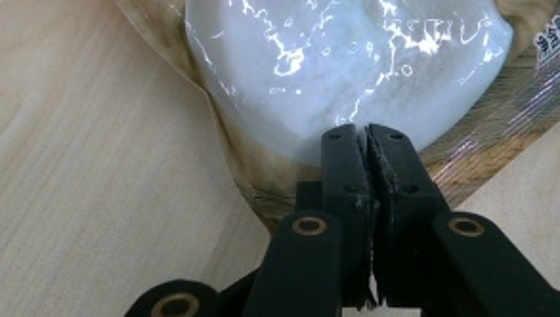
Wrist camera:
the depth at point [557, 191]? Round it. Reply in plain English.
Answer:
Depth: 0.13 meters.
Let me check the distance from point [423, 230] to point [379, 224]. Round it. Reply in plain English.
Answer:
Around 0.01 meters, point to point.
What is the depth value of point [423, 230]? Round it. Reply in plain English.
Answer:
The camera is 0.07 meters from point [423, 230].
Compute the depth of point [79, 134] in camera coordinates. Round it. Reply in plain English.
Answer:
I'd estimate 0.13 meters.
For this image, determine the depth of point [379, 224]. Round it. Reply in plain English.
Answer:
About 0.08 meters.
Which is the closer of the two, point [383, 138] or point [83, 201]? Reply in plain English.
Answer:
I'd say point [383, 138].
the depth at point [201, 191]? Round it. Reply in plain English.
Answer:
The camera is 0.13 meters from point [201, 191].
